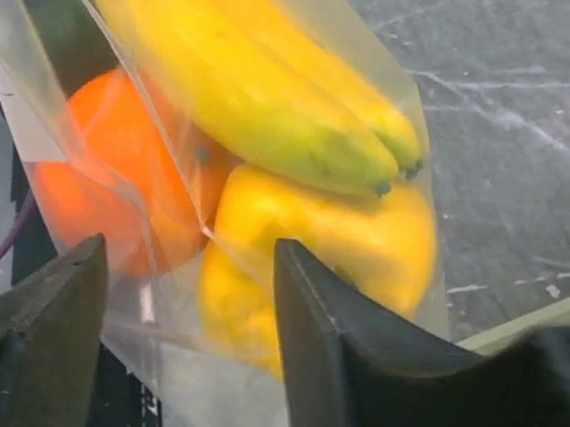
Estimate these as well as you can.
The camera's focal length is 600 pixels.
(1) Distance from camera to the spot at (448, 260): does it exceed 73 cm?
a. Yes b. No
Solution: b
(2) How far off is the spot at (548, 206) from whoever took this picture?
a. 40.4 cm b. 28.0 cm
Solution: a
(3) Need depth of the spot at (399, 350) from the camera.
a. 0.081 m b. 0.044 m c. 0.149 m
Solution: a
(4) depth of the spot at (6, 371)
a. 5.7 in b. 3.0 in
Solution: b
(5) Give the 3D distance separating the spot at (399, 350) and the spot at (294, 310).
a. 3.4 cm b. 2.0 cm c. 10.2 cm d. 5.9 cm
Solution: a
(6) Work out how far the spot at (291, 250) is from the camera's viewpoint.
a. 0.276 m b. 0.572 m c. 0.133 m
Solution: c
